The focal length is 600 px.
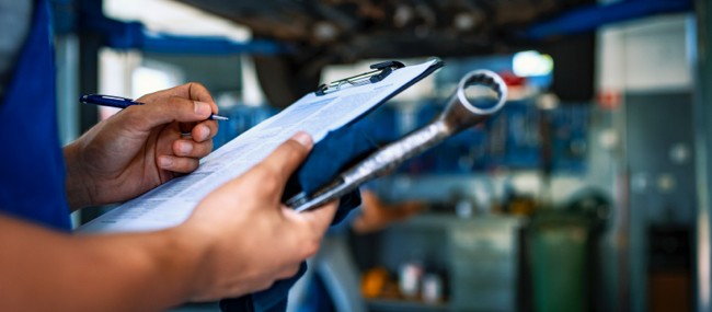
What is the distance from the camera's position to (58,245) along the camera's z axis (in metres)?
0.41

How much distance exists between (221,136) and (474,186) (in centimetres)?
564

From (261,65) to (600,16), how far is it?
1.85m

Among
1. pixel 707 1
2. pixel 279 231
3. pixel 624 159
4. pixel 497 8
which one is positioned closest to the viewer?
pixel 279 231

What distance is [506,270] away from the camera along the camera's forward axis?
5.56 m

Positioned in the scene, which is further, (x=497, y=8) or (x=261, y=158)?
(x=497, y=8)

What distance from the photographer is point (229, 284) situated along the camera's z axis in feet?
1.82

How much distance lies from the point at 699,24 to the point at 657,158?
3.31 meters

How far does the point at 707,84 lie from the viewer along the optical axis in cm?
235

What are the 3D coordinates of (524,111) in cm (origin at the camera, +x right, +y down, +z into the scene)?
(168, -45, 597)

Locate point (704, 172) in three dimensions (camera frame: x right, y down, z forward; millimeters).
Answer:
(1368, 64, 2342)

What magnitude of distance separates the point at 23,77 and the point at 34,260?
191 millimetres

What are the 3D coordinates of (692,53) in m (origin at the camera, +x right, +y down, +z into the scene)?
(1.45, -0.44, 2.58)

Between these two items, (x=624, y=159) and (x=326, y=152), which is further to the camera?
(x=624, y=159)

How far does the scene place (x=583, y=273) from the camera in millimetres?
5336

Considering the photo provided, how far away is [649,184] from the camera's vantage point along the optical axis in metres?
5.37

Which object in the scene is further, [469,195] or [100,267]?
[469,195]

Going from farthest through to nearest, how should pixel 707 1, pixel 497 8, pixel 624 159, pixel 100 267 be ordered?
pixel 624 159
pixel 497 8
pixel 707 1
pixel 100 267

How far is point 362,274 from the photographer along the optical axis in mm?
6586

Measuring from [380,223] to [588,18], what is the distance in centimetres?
190

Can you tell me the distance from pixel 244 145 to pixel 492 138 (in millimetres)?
5553

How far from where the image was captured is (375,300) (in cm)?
614

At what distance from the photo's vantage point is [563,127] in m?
6.04
